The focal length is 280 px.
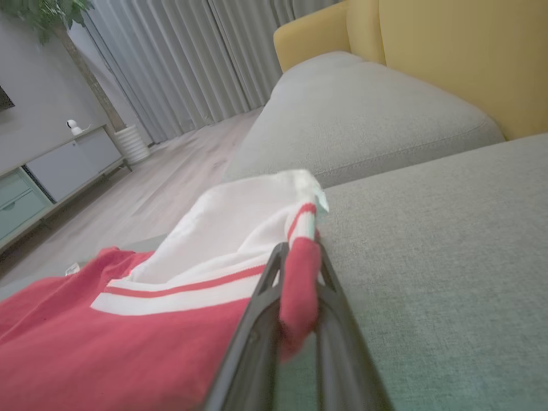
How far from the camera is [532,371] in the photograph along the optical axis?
11.1 cm

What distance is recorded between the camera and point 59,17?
8.918ft

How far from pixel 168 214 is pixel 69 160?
4.428 ft

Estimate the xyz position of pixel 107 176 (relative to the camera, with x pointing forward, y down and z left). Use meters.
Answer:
(3.105, -0.302, 1.747)

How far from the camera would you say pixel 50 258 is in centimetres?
166.9

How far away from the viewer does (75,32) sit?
10.611 ft

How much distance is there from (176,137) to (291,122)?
11.365 feet

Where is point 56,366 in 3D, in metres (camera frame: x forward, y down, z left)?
(0.144, 0.084, 0.113)

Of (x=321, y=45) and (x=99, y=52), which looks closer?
(x=321, y=45)

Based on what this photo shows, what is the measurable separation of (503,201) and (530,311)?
11.1 cm

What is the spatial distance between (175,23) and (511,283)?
388.3cm

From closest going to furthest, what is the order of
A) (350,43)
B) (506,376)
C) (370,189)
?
(506,376)
(370,189)
(350,43)

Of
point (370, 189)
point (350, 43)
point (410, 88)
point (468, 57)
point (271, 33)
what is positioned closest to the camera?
point (370, 189)

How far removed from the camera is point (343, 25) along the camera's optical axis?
2.291m

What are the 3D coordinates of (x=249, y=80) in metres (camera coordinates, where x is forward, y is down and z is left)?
(3.459, -1.460, 0.284)

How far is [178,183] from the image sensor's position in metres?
2.007

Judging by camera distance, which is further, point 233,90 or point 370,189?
point 233,90

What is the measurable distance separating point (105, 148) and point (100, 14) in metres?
1.718

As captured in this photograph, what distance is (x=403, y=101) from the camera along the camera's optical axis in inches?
23.64

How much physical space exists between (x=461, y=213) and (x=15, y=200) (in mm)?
2468

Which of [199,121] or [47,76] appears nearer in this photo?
[47,76]

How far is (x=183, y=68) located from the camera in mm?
3473

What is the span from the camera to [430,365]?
0.428ft
